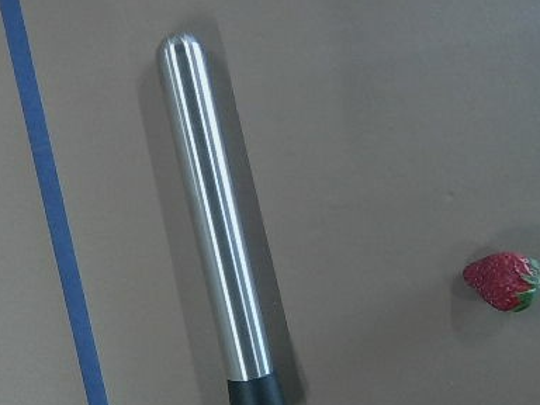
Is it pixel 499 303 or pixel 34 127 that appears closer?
pixel 34 127

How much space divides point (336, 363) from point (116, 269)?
12.7 centimetres

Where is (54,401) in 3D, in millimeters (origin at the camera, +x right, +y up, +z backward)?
(-111, -102, -324)

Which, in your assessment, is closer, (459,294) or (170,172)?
(170,172)

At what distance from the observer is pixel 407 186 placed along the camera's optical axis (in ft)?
1.166

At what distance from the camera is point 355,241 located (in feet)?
1.151

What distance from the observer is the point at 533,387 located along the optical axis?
369 mm

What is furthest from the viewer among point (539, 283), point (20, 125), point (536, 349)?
point (536, 349)

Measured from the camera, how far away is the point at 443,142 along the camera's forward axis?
0.359 metres

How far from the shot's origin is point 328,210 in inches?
13.71

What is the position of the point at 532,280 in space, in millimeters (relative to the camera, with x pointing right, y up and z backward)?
(132, -40, -339)

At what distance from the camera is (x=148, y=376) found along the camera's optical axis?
333 mm

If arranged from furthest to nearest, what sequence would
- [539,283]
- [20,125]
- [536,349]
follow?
[536,349]
[539,283]
[20,125]

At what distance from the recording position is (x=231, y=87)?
339 mm

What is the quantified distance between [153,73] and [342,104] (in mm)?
99

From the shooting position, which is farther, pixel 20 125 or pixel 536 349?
pixel 536 349

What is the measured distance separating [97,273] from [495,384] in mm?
224

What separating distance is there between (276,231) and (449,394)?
13.1cm

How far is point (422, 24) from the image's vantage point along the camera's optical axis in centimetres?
35.6

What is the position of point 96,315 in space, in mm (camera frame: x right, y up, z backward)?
(-89, -58, -328)

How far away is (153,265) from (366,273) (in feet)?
0.370

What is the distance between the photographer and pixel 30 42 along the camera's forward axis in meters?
0.322

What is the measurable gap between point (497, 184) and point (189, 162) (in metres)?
0.167
